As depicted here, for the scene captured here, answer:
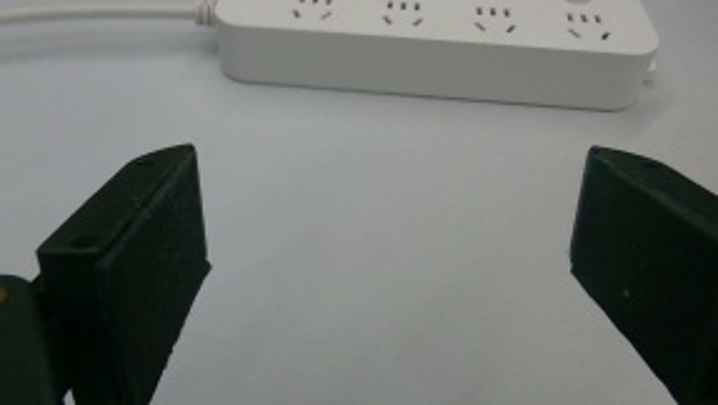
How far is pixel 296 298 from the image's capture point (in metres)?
0.19

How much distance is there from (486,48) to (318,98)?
8.1 cm

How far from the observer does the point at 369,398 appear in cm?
16.4

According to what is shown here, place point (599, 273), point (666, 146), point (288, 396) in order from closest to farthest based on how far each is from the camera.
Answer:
point (599, 273) < point (288, 396) < point (666, 146)

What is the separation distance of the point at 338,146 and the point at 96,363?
6.87 inches

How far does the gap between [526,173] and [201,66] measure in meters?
0.17

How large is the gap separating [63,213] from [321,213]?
10.1 cm

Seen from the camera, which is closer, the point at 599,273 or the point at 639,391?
the point at 599,273

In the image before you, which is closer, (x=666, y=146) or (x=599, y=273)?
(x=599, y=273)

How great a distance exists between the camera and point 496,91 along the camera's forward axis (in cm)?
25.6

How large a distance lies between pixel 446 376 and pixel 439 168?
9.3 cm

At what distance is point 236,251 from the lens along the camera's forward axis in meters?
0.20

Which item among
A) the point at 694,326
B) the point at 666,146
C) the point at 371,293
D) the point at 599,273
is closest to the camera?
the point at 694,326

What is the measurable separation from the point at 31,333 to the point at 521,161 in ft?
0.68

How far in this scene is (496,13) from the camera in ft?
0.85

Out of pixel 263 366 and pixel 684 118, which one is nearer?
pixel 263 366

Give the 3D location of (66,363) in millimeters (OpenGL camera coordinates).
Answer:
(-41, -23, -75)

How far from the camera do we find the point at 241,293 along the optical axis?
0.19 m

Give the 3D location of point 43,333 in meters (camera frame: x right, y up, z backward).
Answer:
(-0.040, -0.017, -0.068)

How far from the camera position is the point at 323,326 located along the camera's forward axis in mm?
180

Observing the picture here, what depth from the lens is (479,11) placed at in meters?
0.26

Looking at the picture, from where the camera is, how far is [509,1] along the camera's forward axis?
26.8 cm

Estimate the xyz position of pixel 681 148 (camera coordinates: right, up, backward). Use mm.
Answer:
(144, 24, -244)
